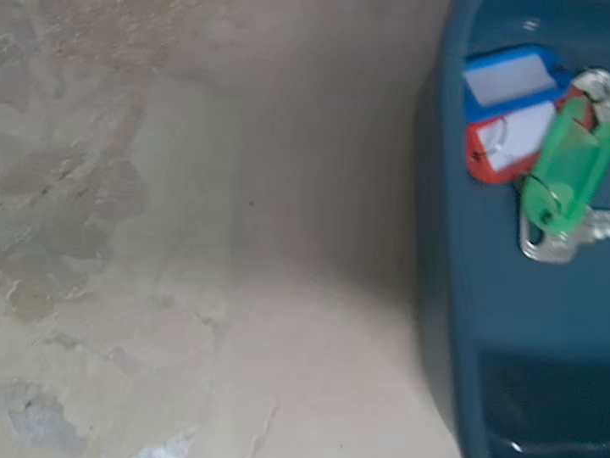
How much distance separates the camera from point (586, 108) (millimeters)? Answer in a sentence.

Measured from the camera, point (586, 108) is 195 millimetres away.

How far is point (487, 299) from where the picture was taken (millimeters)? Answer in a sentence.

The range from the camera to point (487, 299) is 194 millimetres.

Give me the range from the camera to point (83, 438). [millimeters] Answer in a sentence.

Point (83, 438) sits 185 millimetres from the camera.

does point (13, 199) exceed 320 millimetres in distance from the camera
True or false?

False

